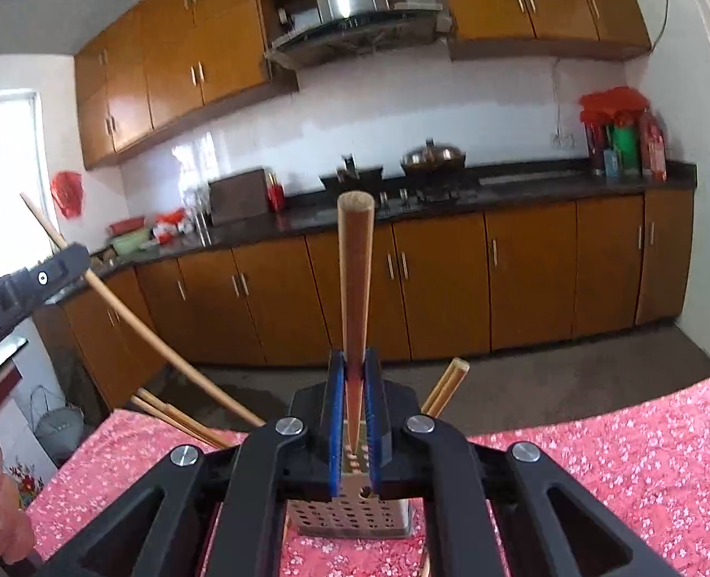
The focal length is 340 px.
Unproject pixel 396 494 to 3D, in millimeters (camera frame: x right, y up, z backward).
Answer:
(9, -48, -68)

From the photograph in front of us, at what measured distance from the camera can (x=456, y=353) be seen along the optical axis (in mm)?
1533

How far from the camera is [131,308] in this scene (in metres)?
1.694

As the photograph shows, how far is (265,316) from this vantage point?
163.6 centimetres

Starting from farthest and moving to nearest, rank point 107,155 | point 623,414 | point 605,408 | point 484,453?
point 107,155, point 605,408, point 623,414, point 484,453

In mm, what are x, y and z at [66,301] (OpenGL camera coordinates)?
(-1434, -84, -1245)

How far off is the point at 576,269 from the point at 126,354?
2.330 m

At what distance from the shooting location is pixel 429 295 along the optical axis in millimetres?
1435

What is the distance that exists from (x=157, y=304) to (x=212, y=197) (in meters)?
0.760

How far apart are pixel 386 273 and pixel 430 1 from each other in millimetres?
1542

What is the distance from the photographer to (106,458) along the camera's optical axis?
43.3cm

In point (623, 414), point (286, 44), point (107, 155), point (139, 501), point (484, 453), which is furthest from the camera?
point (107, 155)

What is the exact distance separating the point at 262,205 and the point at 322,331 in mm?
865

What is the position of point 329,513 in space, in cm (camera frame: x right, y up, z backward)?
(-2.5, -22.6, -28.6)

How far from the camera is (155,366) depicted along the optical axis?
1.819 metres

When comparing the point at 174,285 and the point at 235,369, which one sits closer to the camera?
the point at 174,285

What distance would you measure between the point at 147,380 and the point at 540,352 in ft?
7.131

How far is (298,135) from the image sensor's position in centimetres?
181.8

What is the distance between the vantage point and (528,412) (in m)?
1.154

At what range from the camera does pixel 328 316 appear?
1.568m

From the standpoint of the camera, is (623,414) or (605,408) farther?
(605,408)

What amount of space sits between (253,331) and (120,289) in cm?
84.9

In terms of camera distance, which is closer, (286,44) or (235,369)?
(286,44)
